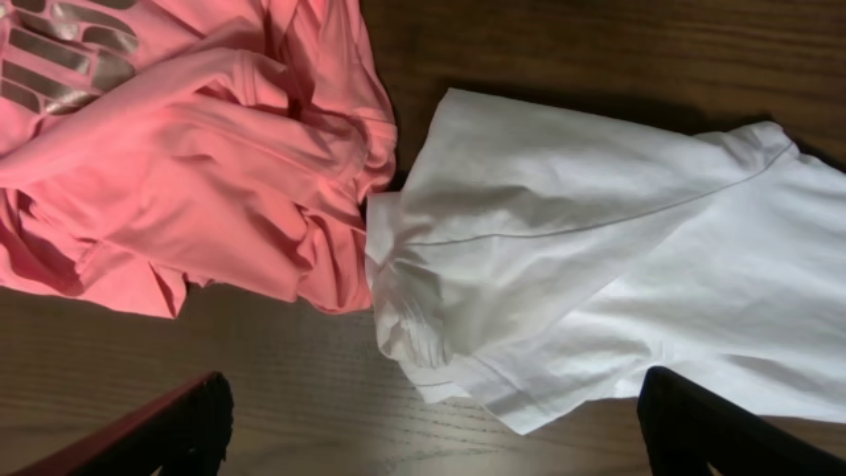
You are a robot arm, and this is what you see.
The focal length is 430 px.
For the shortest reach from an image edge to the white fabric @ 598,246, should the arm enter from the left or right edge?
Right
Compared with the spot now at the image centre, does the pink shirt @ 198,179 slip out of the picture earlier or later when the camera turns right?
Earlier
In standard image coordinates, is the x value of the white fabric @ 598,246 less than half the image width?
No
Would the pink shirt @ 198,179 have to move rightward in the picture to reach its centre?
Yes
